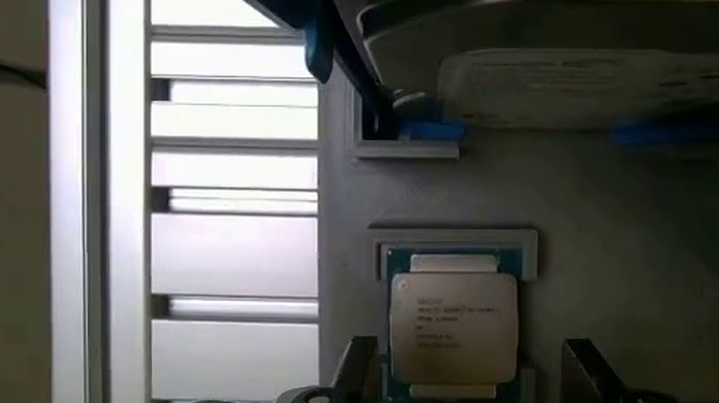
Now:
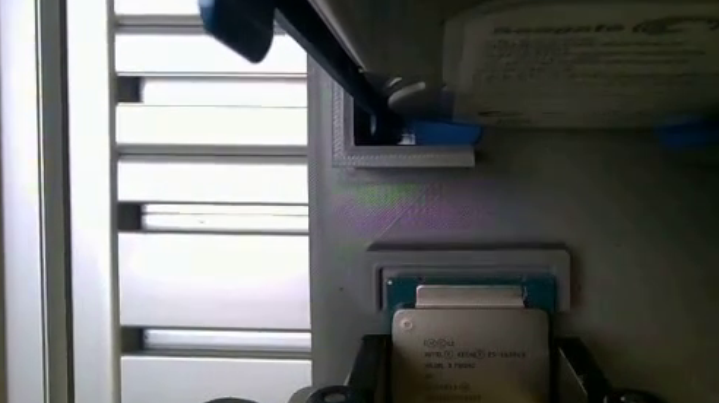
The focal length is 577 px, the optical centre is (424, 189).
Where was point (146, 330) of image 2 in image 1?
[172, 298]
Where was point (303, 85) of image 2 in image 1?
[313, 88]
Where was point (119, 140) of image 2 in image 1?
[153, 133]
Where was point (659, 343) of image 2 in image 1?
[612, 308]
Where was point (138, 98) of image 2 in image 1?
[168, 97]
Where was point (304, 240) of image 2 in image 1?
[313, 220]
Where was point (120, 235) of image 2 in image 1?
[153, 216]
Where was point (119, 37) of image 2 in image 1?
[154, 44]
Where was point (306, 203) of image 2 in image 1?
[315, 189]
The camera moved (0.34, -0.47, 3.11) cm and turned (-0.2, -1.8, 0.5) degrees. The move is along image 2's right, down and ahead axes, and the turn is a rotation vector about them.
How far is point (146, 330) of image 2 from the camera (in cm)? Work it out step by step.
Match in image 1: (172, 298)
Lens distortion: small
With the camera's turn undone = (172, 298) rotated by (0.2, 1.8, -0.5) degrees = (194, 297)
Disparity in x = 194 - 146 = 48 px
Pixels from centre = 194 - 424 = -230 px
Depth = (focal length * move right - pixels from centre * move ahead) / disparity = (577 * 0.34 - (-230) * 3.11) / 48 = (196.18 - (-715.3)) / 48 = 911.48 / 48 = 19.0 cm
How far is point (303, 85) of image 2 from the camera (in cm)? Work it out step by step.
Match in image 1: (313, 88)
Lens distortion: small
With the camera's turn undone = (313, 88) rotated by (0.2, 1.8, -0.5) degrees = (331, 87)
Disparity in x = 331 - 303 = 28 px
Pixels from centre = 331 - 424 = -93 px
Depth = (focal length * move right - pixels from centre * move ahead) / disparity = (577 * 0.34 - (-93) * 3.11) / 28 = (196.18 - (-289.23)) / 28 = 485.41 / 28 = 17.3 cm
